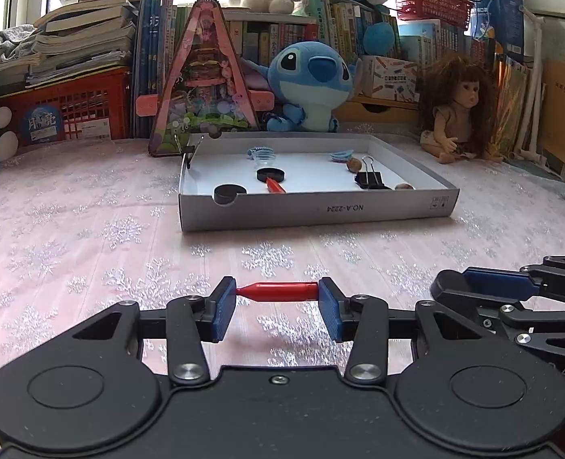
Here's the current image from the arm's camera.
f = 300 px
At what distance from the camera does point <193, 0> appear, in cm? 53 cm from the camera.
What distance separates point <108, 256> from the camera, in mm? It's about 214 mm away.
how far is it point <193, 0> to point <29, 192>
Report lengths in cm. Best guess: 56 cm.
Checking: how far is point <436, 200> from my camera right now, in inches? Close to 12 in.
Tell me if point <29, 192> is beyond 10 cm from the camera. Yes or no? yes
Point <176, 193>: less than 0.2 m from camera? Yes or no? no
